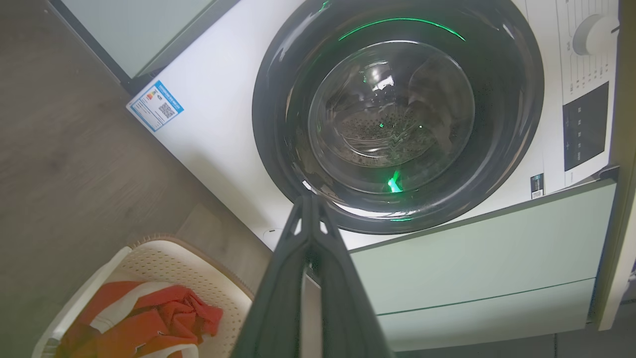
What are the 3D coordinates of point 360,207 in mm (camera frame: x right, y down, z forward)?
(101, 80, 543)

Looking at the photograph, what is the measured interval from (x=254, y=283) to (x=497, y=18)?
730 mm

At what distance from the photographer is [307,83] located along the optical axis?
0.415 metres

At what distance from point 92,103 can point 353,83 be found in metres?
0.508

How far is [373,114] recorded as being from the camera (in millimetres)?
457

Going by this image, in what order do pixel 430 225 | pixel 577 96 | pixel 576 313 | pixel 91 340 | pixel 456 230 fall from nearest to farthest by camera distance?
pixel 91 340 → pixel 577 96 → pixel 430 225 → pixel 456 230 → pixel 576 313

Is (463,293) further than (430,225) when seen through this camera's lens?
Yes

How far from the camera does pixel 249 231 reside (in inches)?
27.97

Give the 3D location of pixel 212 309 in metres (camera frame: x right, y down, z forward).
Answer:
(-0.195, 0.264, 0.461)

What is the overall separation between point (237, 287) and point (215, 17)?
0.461 meters

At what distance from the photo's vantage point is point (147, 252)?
0.365 m

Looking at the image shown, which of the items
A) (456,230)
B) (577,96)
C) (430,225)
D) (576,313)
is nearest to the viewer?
(577,96)

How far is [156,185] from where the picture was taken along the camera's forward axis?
1.724 feet

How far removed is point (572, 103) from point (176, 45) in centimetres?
67.5

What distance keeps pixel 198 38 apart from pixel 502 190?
65.1 centimetres

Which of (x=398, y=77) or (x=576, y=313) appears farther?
(x=576, y=313)

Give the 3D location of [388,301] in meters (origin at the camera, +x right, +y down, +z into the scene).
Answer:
(0.266, 0.475, 0.879)

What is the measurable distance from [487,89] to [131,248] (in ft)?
1.834

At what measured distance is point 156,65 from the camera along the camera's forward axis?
1.499 feet

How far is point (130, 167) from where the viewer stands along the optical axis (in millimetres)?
492

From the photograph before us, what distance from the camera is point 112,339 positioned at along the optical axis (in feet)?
1.034

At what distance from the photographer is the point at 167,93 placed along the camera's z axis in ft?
1.583

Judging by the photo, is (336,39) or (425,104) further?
(425,104)
